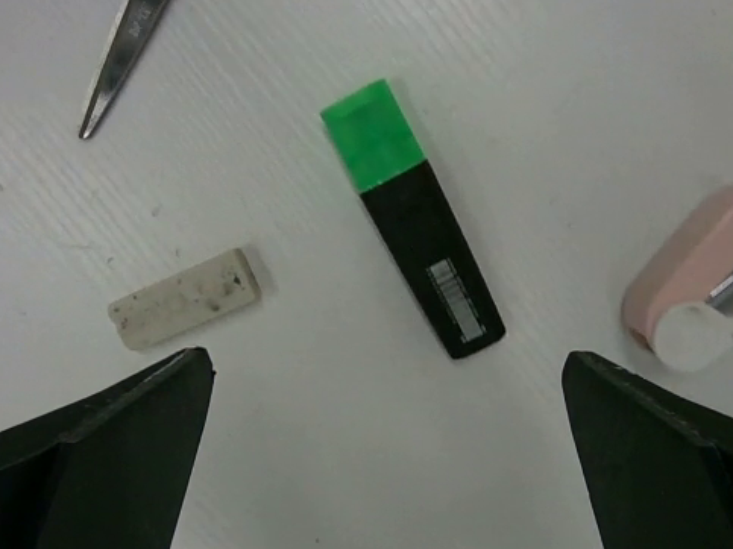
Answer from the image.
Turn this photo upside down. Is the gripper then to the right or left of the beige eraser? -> left
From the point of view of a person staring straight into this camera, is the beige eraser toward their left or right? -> right
